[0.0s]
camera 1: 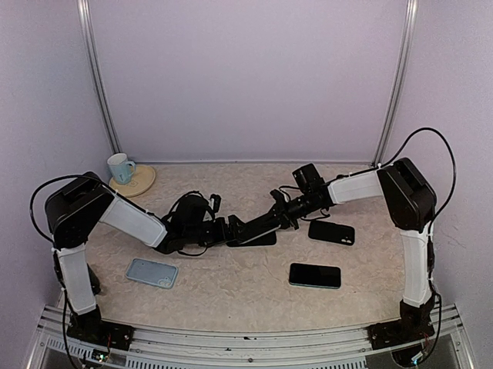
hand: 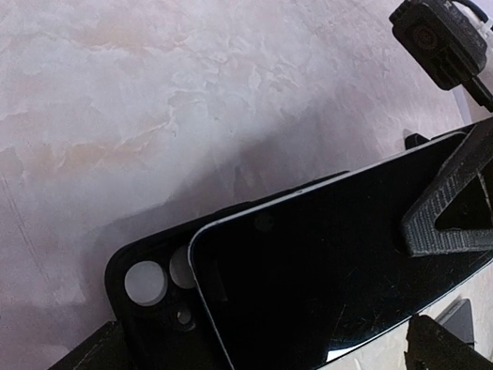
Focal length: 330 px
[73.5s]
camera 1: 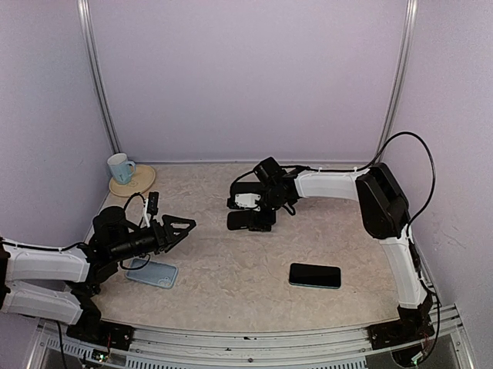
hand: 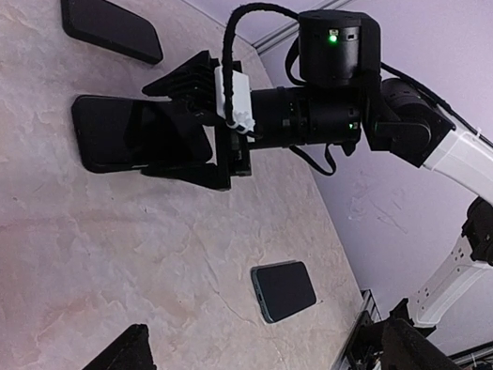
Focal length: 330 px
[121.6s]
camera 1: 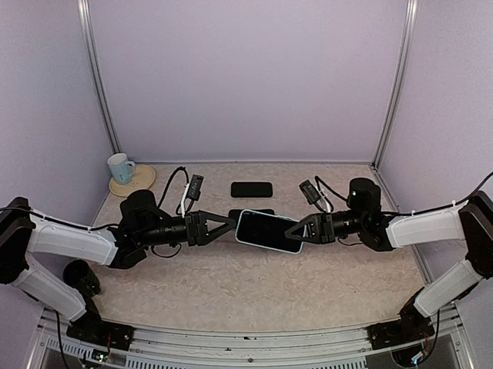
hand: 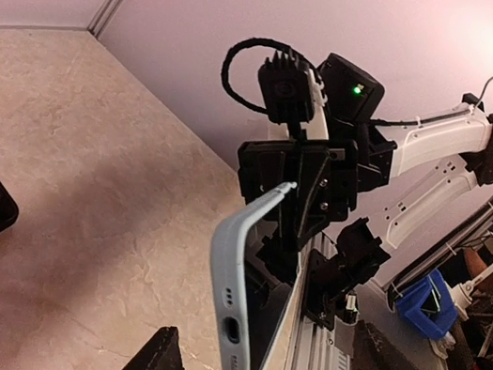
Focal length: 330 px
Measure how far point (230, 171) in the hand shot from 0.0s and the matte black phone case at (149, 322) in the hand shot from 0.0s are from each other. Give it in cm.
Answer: around 7.4 centimetres
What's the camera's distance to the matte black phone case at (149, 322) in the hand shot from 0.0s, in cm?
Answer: around 10.6 centimetres
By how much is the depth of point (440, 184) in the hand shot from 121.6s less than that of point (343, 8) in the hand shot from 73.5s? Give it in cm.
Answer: 34.4 centimetres
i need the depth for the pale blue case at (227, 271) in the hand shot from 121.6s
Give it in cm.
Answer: around 10.6 centimetres
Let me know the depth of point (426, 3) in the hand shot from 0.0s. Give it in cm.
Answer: around 12.8 centimetres
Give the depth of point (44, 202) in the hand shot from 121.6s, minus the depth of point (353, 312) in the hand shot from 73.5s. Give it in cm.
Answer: -31.6 centimetres
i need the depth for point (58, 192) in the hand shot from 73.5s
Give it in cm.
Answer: around 22.5 centimetres
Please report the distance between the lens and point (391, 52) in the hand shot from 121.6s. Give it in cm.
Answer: around 60.6 centimetres
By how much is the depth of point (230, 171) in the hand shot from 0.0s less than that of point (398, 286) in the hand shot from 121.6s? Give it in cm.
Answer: 61.7 centimetres
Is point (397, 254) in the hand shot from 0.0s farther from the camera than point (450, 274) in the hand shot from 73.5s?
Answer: no
